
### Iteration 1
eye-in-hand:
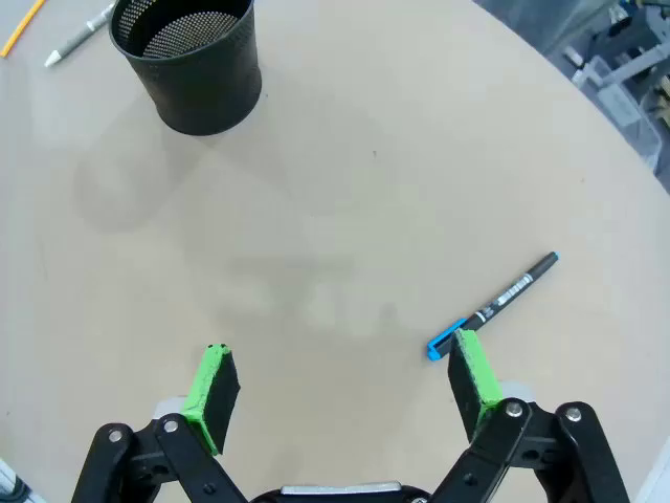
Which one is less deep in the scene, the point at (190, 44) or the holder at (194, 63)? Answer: the holder at (194, 63)
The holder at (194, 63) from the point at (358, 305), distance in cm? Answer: 17.6 cm
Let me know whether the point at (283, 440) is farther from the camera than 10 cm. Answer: yes

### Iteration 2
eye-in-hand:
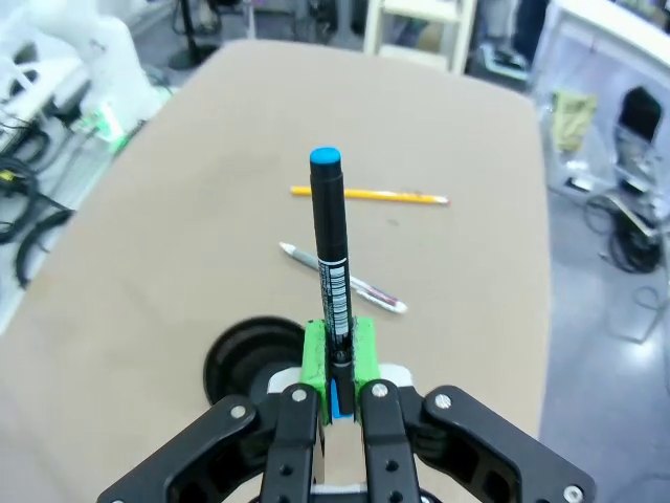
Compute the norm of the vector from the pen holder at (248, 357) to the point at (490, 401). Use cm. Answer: 22.0 cm
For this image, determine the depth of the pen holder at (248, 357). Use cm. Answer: 26.5 cm

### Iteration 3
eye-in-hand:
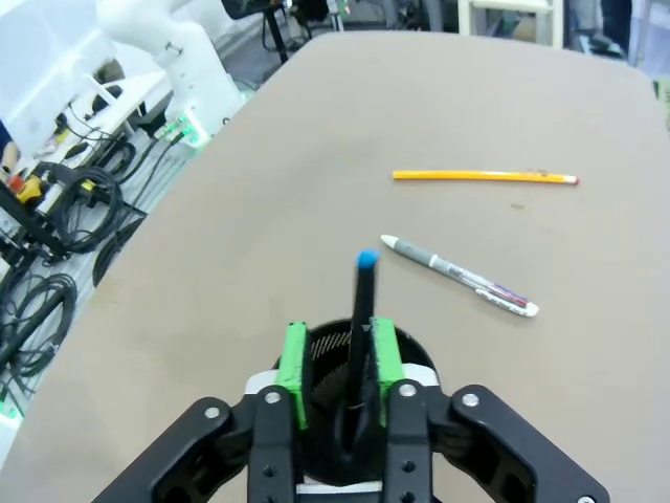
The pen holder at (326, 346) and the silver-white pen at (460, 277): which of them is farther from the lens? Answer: the silver-white pen
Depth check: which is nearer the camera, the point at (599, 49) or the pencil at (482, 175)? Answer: the pencil at (482, 175)
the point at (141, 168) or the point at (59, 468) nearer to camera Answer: the point at (59, 468)

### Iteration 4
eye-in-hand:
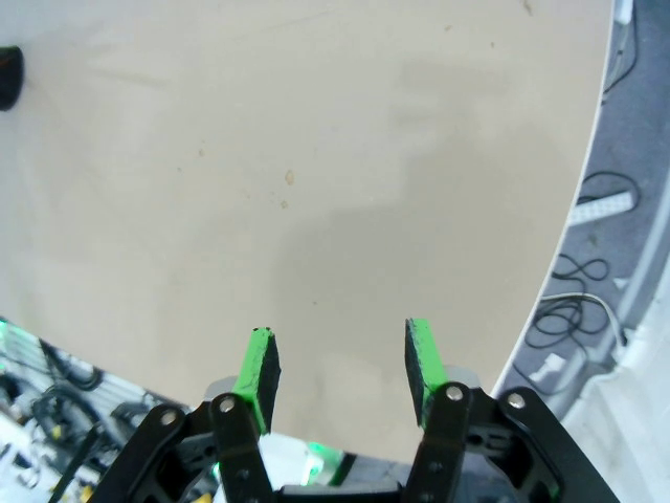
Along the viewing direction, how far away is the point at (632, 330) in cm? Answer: 117.6 cm
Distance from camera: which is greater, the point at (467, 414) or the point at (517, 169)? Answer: the point at (517, 169)
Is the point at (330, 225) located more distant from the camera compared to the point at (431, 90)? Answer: yes
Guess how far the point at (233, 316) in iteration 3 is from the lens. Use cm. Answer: 32.1 cm
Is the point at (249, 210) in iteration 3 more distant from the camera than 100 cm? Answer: no
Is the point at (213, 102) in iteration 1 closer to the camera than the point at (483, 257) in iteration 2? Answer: yes
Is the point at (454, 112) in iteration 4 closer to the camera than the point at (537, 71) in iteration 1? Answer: yes
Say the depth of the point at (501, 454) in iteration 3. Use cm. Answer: 7.6 cm
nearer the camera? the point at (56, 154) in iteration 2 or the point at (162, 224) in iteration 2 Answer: the point at (162, 224) in iteration 2
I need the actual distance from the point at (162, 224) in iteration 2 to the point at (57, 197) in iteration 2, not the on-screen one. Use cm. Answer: 42.3 cm
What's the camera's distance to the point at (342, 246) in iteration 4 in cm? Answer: 30.2 cm
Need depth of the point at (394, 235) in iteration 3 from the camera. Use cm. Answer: 33.0 cm
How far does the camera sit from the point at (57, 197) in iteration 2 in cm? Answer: 62.0 cm
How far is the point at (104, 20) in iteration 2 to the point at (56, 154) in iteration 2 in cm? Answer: 32.8 cm
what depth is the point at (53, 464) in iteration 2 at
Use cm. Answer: 26.1 cm
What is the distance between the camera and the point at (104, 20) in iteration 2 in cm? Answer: 51.4 cm
